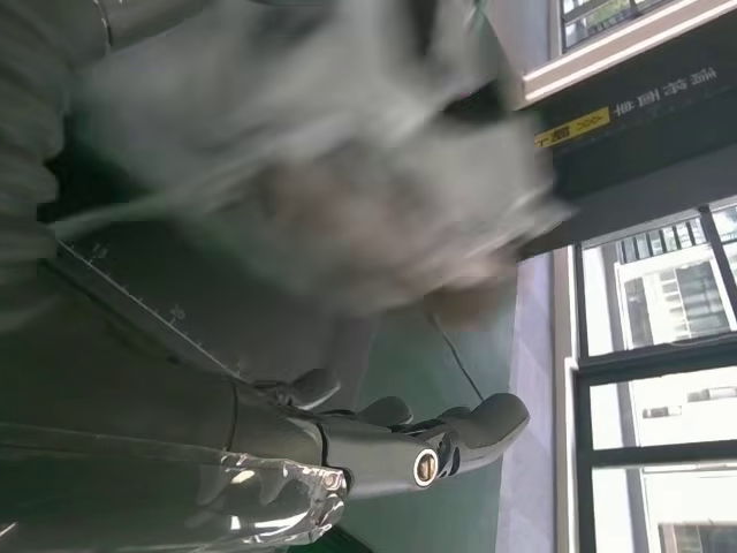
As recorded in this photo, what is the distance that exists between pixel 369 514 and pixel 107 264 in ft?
0.825

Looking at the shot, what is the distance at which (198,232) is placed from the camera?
0.263m

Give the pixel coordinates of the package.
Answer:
[312, 161]

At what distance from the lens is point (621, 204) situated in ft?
0.862

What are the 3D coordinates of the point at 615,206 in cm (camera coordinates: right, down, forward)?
(13.5, -3.8, 26.4)

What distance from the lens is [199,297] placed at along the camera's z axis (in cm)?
25.5

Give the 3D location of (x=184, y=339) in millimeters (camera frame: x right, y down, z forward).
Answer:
(-88, 30, 243)

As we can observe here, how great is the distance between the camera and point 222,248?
0.898 ft

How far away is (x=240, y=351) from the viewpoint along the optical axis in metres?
0.267

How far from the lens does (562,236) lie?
28.5 cm

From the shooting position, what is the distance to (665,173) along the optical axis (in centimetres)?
24.6

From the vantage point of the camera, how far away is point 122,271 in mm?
226
